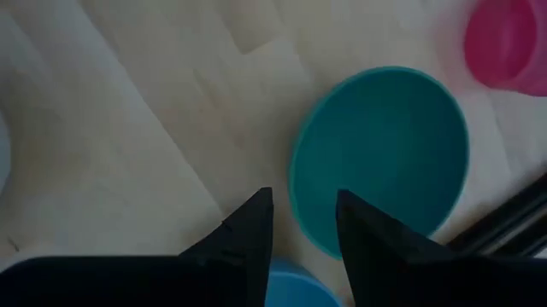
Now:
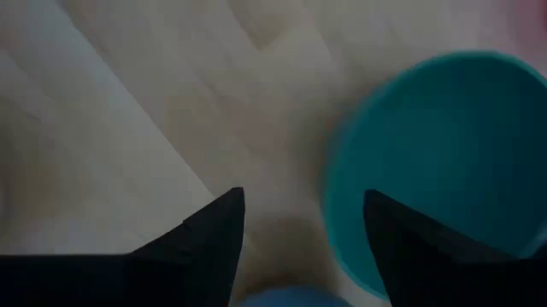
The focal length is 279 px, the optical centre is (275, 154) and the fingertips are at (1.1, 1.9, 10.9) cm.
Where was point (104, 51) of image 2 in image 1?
[115, 46]
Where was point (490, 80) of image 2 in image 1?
[415, 91]
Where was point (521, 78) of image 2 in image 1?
[435, 92]
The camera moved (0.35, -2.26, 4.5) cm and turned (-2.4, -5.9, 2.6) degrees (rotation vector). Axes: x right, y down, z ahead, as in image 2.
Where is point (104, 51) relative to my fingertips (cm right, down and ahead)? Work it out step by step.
In image 1: (115, 46)
Lens distortion: small
Corrected for the turn = (115, 46) rotated by (2.4, 5.9, -2.6) degrees = (144, 45)
Shift in x = 144 − 104 = 40 px
Pixels from centre = 144 − 275 = -131 px
Depth = (focal length × move right − pixels from centre × move ahead) / shift = (279 × 0.35 − (-131) × 4.5) / 40 = (97.65 − (-589.5)) / 40 = 687.15 / 40 = 17.2 cm
Right of the camera ≈ -10.7 cm
Down from the camera ≈ -6.4 cm
Offset = (right, down, depth) − fingertips = (-10.7, -6.4, 17.2) − (1.1, 1.9, 10.9) = (-11.8, -8.3, 6.3) cm
Between the fingers? no
